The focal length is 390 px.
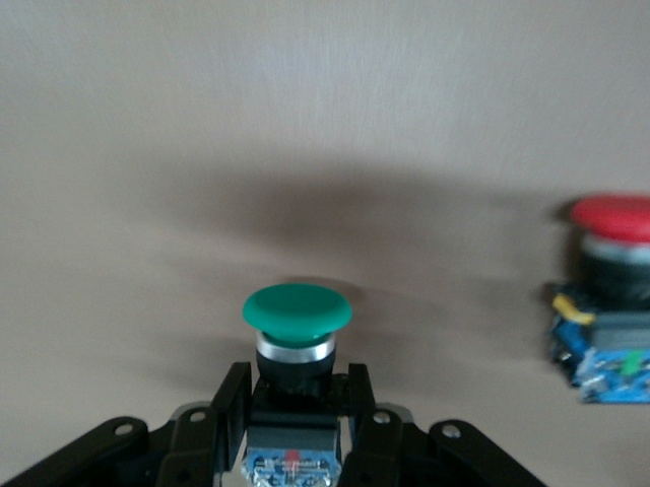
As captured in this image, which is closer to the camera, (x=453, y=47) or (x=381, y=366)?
(x=453, y=47)

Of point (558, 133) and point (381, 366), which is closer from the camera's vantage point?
point (558, 133)

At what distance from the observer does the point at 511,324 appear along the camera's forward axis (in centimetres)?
17.6

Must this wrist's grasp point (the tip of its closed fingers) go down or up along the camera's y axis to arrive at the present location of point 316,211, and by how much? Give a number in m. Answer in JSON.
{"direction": "up", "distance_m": 0.074}

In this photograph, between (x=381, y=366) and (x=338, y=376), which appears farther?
(x=381, y=366)

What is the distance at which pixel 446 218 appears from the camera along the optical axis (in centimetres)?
16.6

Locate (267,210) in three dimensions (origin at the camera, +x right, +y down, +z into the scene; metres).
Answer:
(-0.026, -0.015, 0.171)

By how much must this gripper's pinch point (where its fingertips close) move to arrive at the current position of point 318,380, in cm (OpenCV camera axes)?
(0.7, -0.9, -1.6)

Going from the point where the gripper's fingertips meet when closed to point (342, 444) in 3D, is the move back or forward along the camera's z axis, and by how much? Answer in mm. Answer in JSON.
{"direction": "forward", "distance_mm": 33}

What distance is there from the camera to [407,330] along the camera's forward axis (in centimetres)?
18.1

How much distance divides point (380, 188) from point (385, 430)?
3.69 inches

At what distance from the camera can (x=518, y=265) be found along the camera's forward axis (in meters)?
0.168

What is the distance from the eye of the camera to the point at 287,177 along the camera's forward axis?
167 mm

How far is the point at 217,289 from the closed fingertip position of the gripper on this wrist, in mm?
59

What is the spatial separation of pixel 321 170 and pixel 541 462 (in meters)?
0.179

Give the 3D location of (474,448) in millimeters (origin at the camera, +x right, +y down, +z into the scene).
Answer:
(38, 53, 101)

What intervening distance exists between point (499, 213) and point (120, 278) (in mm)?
173

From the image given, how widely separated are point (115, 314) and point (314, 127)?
13.1 cm

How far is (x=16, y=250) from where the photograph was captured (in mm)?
185

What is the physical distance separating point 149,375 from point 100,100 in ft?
0.432

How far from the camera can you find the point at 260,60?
15.5 cm

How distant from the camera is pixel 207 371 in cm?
19.4

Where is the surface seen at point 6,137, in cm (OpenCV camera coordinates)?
(-14.1, -4.7, 17.1)

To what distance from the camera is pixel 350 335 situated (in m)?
0.184
